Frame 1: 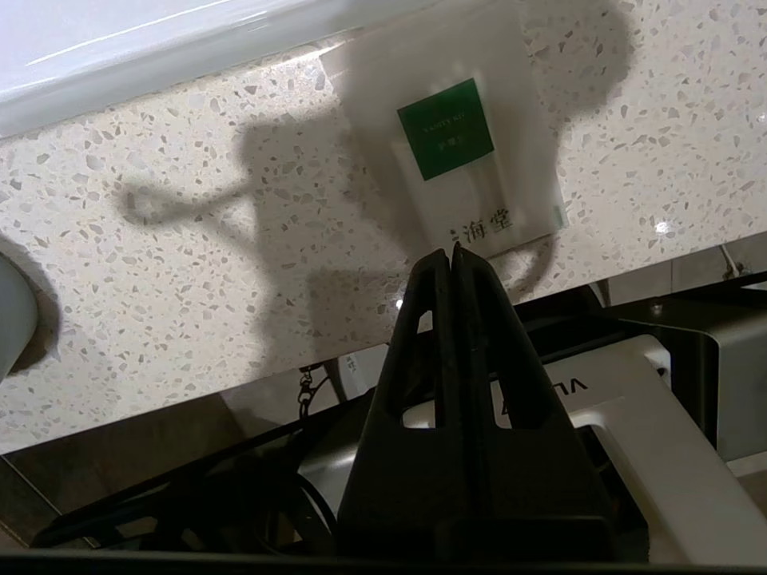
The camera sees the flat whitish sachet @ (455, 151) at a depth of 19.2 centimetres.
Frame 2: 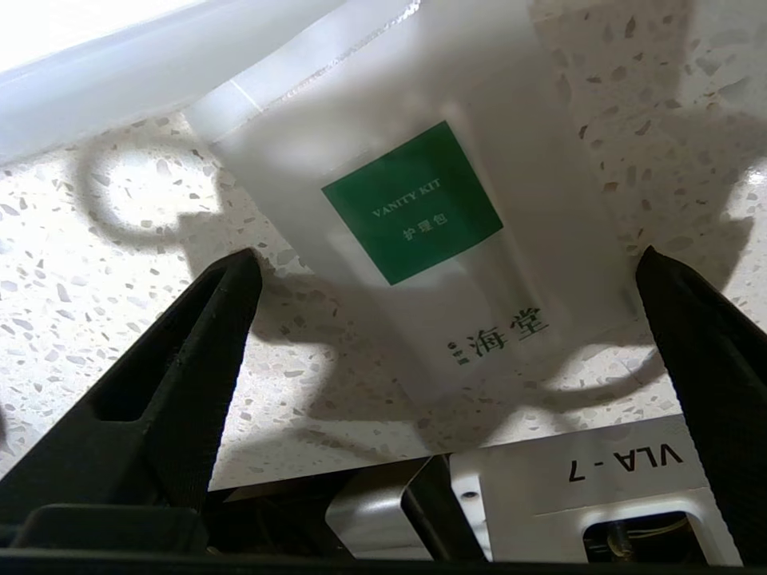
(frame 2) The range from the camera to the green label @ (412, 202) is 11.4 centimetres.
